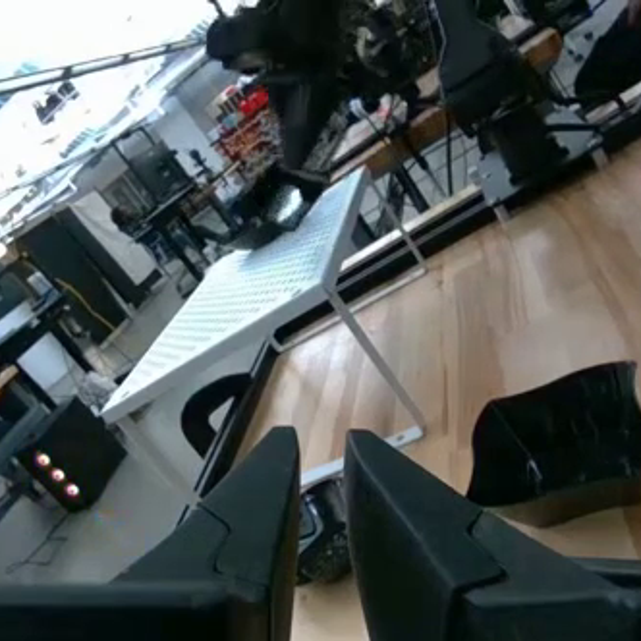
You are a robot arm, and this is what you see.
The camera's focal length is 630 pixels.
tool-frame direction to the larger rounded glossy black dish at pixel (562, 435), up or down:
down
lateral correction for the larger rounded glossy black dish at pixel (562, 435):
150 millimetres to the right
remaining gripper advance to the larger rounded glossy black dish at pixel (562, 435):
213 millimetres
